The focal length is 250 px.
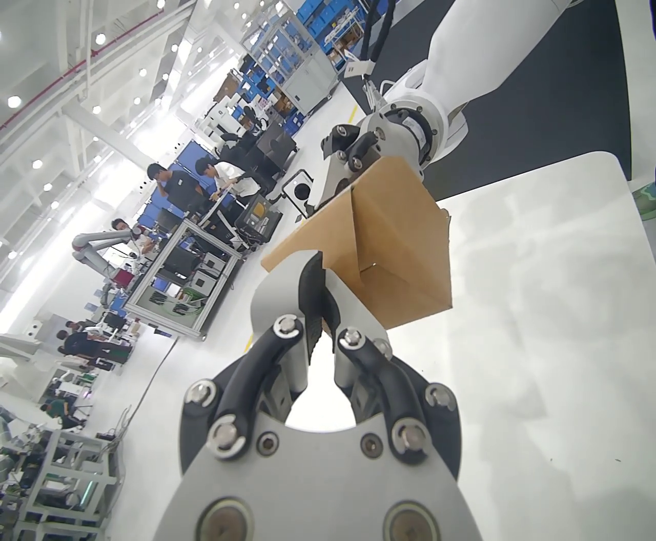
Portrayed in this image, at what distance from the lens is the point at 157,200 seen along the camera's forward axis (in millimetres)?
3984

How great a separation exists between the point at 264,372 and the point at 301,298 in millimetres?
36

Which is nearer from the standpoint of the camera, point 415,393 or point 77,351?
point 415,393

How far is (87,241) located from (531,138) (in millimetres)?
3680

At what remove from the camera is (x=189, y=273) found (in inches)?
129.98

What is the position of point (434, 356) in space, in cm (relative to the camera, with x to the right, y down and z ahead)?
(16.9, 12.2, 35.3)

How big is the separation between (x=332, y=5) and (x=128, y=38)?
3865 millimetres

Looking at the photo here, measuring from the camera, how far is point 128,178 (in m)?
5.388

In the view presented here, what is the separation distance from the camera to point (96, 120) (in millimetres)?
4270

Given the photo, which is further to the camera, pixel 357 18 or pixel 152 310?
pixel 357 18

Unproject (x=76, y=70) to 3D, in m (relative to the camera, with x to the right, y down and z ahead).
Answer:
(-4.239, -3.521, 3.734)

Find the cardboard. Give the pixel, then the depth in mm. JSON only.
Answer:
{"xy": [403, 239], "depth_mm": 119}

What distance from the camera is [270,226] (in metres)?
3.116

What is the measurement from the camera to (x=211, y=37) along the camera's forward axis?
213.31 inches

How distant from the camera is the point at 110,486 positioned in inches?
99.71

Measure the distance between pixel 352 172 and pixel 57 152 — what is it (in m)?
7.365

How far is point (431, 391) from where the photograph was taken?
71 millimetres

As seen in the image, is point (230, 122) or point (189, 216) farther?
point (230, 122)
